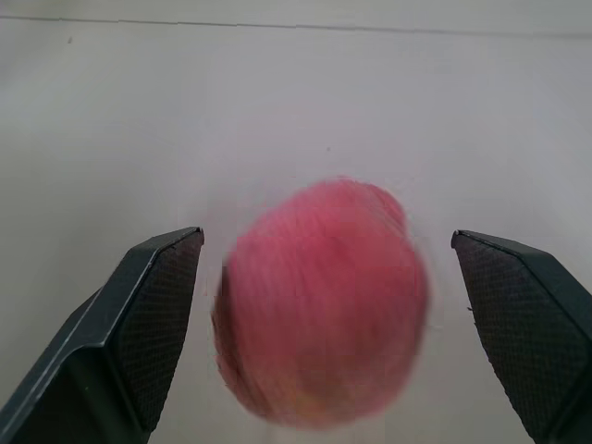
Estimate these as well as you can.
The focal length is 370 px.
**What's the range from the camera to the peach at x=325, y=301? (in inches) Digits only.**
3.0

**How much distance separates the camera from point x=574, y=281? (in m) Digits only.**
0.065

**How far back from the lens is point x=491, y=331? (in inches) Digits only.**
3.2

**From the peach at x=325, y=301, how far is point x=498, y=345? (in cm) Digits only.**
3.9

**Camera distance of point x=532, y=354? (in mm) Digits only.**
67

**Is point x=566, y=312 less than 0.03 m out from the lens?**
No

